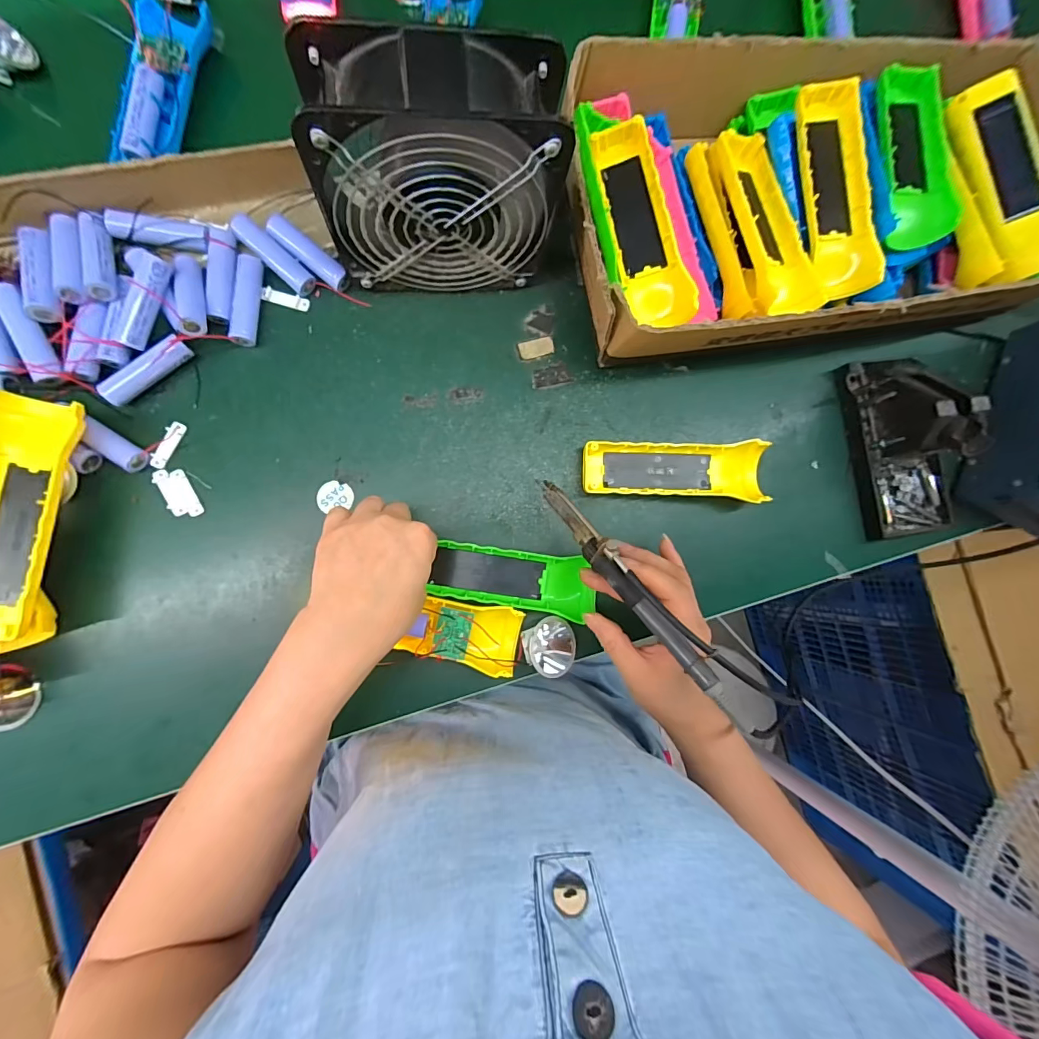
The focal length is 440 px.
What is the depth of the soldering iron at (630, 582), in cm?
29.3
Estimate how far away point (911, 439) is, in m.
0.336
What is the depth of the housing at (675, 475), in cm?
36.8
